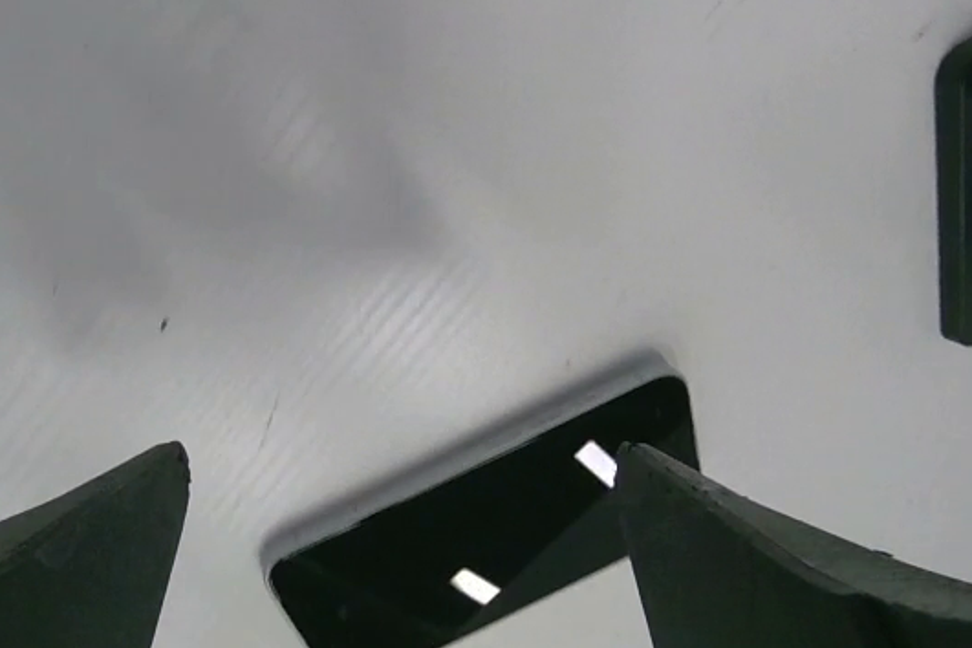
how much further forward from the gripper tips to the small black folding wedge-shaped holder at pixel (963, 74)
[mm] Number only. -> 124
How should I move, left or right, to get my gripper in line with the small black folding wedge-shaped holder at pixel (963, 74)? -> right
